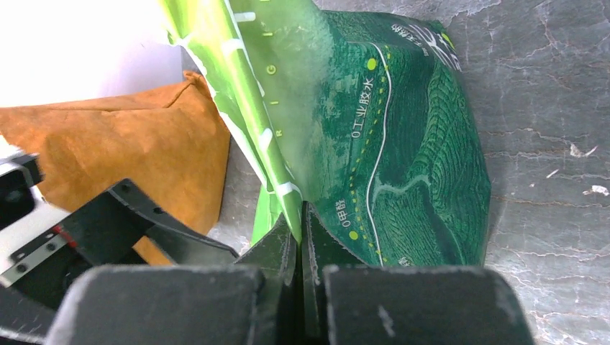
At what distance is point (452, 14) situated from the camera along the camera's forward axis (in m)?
0.217

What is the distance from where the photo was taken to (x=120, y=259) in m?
0.243

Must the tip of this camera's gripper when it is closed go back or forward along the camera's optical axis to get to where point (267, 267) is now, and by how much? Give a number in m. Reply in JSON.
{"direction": "back", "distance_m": 0.073}

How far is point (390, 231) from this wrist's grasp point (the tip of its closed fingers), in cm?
6.2

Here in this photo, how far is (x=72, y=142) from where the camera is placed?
0.331 meters

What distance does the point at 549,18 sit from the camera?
17.9 cm

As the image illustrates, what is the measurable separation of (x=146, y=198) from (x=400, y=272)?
0.880ft

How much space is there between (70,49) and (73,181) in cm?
32.9

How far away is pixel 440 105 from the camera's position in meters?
0.191

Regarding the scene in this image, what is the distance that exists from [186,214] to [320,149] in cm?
35.1

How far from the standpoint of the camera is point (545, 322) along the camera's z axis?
212mm

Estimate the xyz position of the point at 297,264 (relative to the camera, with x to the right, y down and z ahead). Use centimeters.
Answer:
(-0.2, 2.4, 8.3)

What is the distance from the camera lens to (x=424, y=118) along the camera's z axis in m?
0.187

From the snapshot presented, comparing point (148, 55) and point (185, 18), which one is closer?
point (185, 18)

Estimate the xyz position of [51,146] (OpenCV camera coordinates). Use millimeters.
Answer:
(-259, -27, 315)

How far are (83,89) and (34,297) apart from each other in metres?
0.464

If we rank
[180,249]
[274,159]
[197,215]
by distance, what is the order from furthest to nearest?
1. [197,215]
2. [180,249]
3. [274,159]

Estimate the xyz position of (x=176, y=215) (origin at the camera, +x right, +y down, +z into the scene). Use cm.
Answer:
(-17.8, 6.0, 43.3)

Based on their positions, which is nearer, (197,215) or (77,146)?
(77,146)

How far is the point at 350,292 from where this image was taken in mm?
33

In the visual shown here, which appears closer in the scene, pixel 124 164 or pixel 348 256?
pixel 348 256

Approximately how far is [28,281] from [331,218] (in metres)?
0.209

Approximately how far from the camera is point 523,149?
201 millimetres

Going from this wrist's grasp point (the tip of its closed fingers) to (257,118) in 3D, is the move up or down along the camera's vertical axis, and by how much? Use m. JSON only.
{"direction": "up", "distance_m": 0.036}

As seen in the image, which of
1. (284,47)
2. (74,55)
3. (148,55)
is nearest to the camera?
(284,47)

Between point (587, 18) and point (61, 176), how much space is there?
1.438 ft

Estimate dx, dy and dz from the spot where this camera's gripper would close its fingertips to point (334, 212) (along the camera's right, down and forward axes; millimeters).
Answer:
(18, 2, 9)
